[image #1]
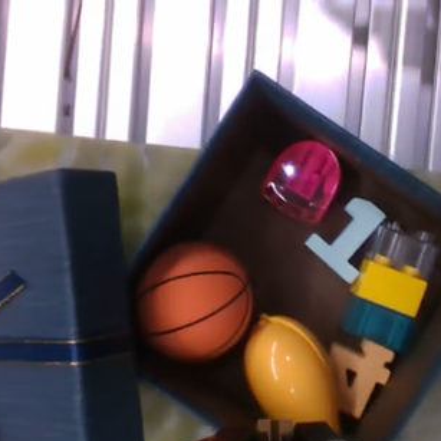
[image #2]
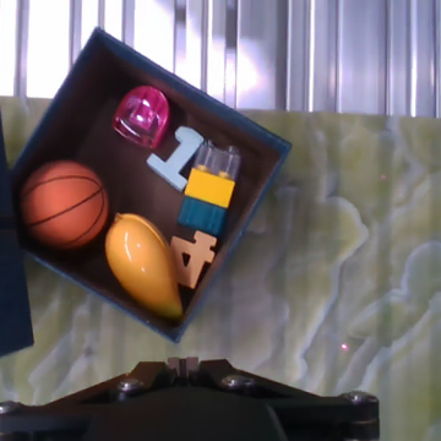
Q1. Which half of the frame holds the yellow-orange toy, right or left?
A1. Left

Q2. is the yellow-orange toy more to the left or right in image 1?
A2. Right

